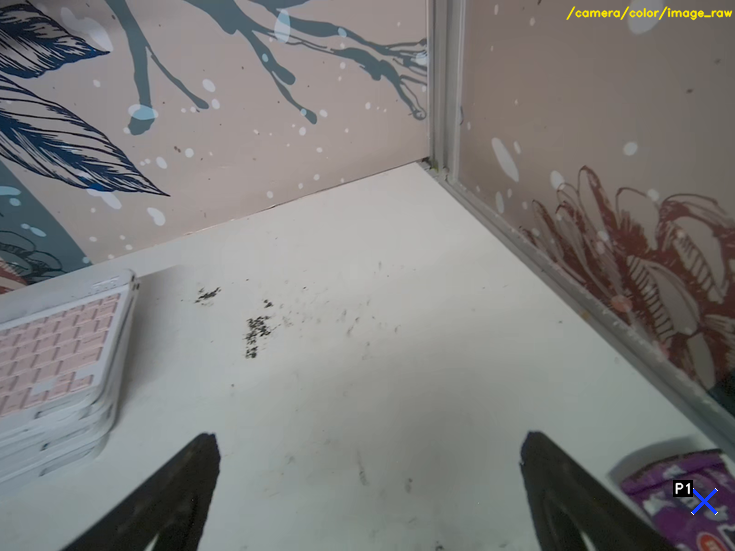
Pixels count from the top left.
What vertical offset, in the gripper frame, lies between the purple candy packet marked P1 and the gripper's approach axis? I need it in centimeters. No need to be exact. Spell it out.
Ten centimetres down.
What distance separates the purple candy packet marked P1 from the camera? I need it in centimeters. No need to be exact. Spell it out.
Seventeen centimetres.
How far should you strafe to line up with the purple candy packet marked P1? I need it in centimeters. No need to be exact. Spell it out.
Nineteen centimetres to the right.
